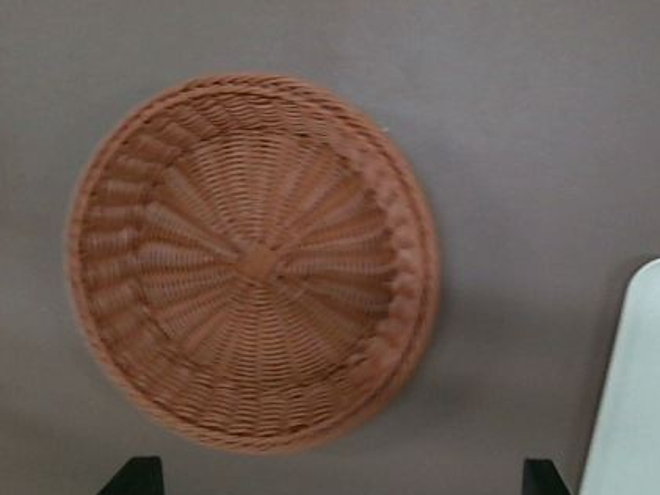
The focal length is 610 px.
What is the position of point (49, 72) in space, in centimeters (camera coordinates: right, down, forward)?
(-23.4, -14.7, 54.3)

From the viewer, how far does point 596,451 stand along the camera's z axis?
0.485 metres

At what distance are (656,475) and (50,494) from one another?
550 millimetres

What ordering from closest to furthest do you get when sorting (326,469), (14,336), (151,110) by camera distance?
(151,110), (326,469), (14,336)

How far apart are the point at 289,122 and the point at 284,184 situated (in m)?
0.049

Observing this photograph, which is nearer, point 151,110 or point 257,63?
point 151,110

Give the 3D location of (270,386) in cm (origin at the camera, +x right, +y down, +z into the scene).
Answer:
(-4.9, 11.7, 51.7)

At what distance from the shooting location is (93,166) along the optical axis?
0.483 meters

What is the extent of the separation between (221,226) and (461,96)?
8.73 inches

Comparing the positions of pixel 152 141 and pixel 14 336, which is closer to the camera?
pixel 152 141

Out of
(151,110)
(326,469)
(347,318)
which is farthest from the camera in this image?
(326,469)

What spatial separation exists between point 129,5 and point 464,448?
465 mm

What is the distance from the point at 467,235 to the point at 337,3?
0.211 metres

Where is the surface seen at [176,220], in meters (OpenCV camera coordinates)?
(-0.126, -0.022, 0.523)

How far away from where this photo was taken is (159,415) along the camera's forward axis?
499mm

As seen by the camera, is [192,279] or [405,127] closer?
[405,127]

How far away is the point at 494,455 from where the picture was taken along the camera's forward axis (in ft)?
1.657

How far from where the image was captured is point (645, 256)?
463 millimetres

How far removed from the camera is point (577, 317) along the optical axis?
0.479 m

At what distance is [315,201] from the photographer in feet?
1.626

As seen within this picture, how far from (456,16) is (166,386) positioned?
0.379 meters

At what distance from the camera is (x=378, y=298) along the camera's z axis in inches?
19.42

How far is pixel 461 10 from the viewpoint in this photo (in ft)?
1.546
